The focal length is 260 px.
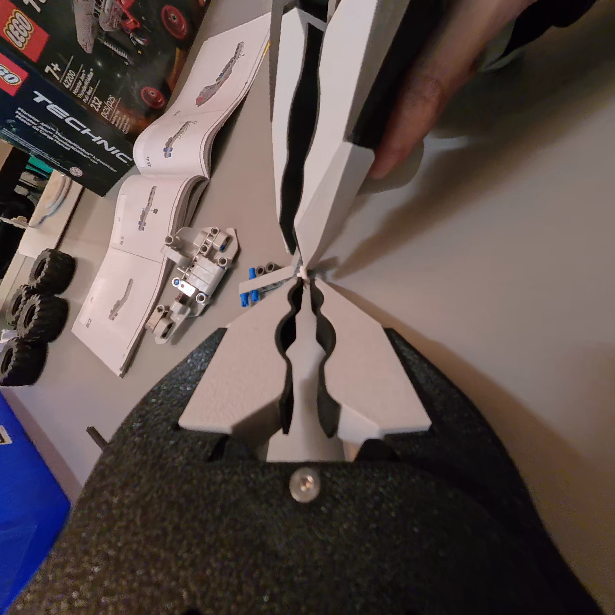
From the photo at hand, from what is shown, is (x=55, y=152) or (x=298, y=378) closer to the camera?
(x=298, y=378)

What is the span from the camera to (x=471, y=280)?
0.402ft

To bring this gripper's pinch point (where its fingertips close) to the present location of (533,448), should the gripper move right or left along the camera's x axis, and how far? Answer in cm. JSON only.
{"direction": "right", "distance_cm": 8.6}

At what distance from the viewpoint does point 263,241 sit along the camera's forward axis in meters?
0.192

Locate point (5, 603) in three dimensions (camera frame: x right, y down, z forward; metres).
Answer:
(-0.210, 0.206, 0.179)

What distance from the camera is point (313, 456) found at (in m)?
0.135

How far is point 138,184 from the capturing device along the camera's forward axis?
27.2 cm

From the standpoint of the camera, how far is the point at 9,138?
0.269 m

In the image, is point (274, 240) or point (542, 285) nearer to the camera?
point (542, 285)

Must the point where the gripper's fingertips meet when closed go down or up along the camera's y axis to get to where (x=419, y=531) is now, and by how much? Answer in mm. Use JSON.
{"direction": "down", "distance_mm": 53}

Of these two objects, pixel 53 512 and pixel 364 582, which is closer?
pixel 364 582

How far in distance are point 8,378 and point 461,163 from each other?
46.2 centimetres

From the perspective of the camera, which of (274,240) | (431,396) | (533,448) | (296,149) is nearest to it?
(431,396)

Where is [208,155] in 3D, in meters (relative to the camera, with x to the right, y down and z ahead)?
(-0.090, -0.138, 0.235)

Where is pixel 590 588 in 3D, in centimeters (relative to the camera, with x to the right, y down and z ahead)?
(9.2, 9.1, 8.3)

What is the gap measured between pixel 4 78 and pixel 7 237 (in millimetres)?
1610

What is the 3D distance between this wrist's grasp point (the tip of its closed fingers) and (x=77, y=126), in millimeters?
329

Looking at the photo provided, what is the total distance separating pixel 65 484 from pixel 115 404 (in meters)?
0.086

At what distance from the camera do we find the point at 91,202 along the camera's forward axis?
36.2 centimetres

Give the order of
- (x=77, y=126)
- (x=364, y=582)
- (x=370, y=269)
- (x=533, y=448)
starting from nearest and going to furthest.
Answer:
1. (x=364, y=582)
2. (x=533, y=448)
3. (x=370, y=269)
4. (x=77, y=126)

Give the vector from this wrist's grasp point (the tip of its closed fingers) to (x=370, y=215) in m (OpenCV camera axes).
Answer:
(0.038, -0.041, 0.003)

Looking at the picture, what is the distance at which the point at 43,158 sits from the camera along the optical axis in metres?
0.291

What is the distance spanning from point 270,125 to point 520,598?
0.911 ft

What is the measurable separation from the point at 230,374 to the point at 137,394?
0.185m

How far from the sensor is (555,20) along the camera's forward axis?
104 mm

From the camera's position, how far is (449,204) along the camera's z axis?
0.446 feet

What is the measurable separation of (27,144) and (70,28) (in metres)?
0.123
